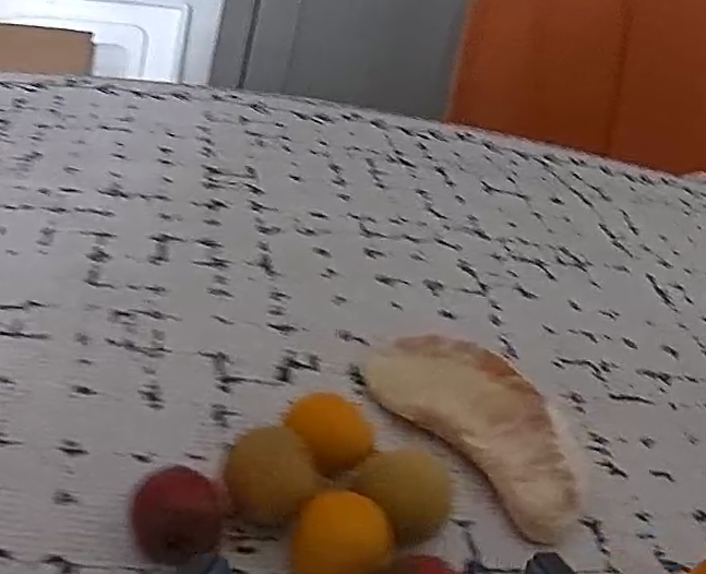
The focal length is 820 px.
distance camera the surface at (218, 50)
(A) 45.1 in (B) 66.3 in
B
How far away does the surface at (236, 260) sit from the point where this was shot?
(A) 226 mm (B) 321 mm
B
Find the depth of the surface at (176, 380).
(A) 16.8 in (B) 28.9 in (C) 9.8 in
C
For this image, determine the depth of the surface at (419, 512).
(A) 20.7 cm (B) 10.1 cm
A
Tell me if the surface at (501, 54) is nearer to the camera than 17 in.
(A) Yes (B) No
B
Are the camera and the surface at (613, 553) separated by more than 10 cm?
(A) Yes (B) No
A
